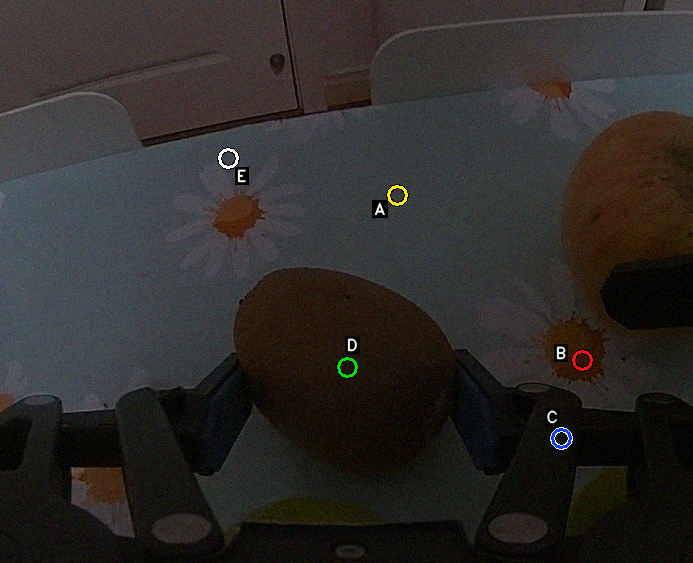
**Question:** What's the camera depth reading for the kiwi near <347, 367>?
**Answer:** Approximately 0.131 m.

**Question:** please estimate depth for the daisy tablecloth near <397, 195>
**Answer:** 0.215 m, roughly.

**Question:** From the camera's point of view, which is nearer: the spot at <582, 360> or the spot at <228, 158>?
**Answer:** the spot at <582, 360>

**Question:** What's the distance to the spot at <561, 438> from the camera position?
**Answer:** 0.085 m, roughly.

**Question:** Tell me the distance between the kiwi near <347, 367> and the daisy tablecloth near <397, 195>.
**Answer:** It comes to 0.101 m.

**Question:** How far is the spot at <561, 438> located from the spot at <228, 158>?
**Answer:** Approximately 0.183 m.

